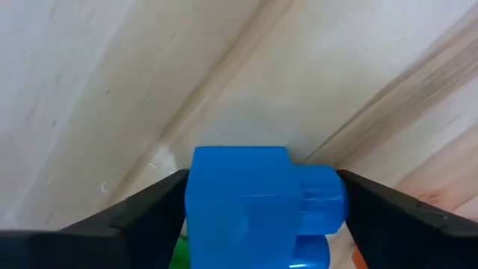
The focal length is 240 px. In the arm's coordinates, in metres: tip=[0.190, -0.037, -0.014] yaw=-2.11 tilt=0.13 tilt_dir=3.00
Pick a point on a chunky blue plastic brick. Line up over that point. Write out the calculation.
Chunky blue plastic brick: pixel (250, 205)
Going straight down, the gripper lands at: (263, 178)
Gap right in the image ≈ -0.009 m
Gap up in the image ≈ 0.012 m, after correcting for the viewing angle (in raw pixels, the point is below the landing spot)
Image right, in the arm's axes = (cos(yaw), sin(yaw)) = (cos(-2.11), sin(-2.11)) = (-0.513, -0.858)
Image up, in the arm's axes = (-sin(yaw), cos(yaw)) = (0.858, -0.513)
Move = gap right · image right + gap up · image up = -0.009 · (-0.513, -0.858) + 0.012 · (0.858, -0.513) = (0.015, 0.002) m
Target = tip + move = (0.190, -0.037) + (0.015, 0.002) = (0.205, -0.035) m
Distance to move = √(0.015² + 0.002²) = 0.015 m
Lined up to begin with (within 0.02 m)? 0.015 < 0.02, so yes
